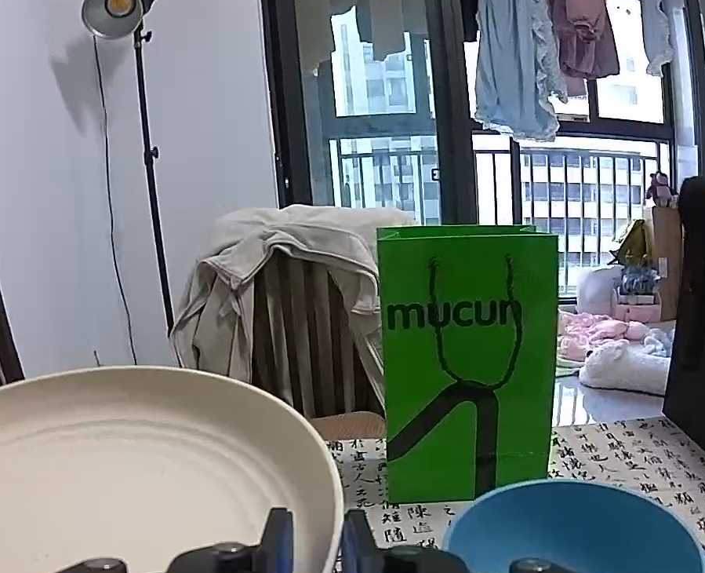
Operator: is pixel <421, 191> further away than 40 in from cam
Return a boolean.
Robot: True
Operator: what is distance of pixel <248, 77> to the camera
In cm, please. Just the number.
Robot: 193.6
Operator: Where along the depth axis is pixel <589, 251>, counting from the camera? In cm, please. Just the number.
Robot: 404.6
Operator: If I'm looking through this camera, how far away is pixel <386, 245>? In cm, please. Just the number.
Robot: 55.4
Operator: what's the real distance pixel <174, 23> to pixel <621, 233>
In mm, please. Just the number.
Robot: 3455
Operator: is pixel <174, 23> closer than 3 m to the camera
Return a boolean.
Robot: True
